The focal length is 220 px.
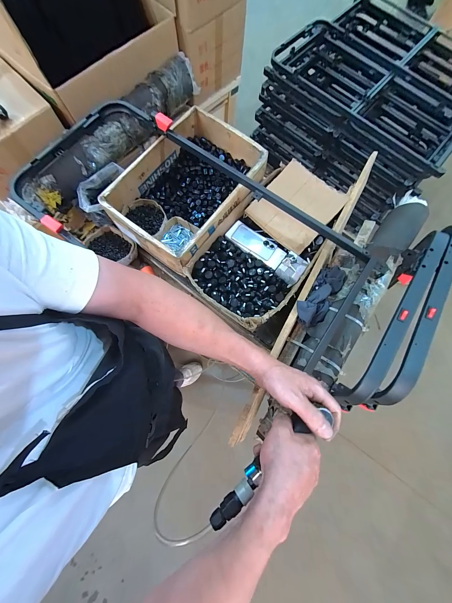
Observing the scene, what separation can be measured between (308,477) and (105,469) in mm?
262

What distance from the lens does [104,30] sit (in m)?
0.796

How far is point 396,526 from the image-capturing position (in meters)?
1.285

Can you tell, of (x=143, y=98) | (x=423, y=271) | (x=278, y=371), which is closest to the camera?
(x=278, y=371)

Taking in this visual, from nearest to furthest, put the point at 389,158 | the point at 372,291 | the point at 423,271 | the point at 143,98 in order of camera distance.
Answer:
the point at 423,271 → the point at 372,291 → the point at 143,98 → the point at 389,158

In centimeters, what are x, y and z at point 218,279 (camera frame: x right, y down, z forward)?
(-2.8, -7.8, 76.9)

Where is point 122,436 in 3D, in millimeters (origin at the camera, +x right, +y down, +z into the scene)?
(-148, 193, 312)

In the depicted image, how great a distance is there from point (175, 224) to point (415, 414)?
213.0cm

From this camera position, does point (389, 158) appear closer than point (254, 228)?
No

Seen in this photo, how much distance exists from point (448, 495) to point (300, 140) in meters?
2.363

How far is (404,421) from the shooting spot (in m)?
1.658

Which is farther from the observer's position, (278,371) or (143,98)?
(143,98)

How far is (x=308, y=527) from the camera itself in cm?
129.0

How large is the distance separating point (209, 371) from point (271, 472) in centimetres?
113.8

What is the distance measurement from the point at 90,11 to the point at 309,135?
1101 millimetres

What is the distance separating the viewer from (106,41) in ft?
2.626

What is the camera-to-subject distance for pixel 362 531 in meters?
1.282

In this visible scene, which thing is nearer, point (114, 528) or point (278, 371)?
point (278, 371)

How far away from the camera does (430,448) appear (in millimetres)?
1510

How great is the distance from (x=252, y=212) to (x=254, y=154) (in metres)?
0.235

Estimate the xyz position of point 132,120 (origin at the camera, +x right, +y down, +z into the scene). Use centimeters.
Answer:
(-33.3, -64.7, 78.1)

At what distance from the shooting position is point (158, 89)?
32.52 inches

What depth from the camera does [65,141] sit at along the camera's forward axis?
0.719 metres
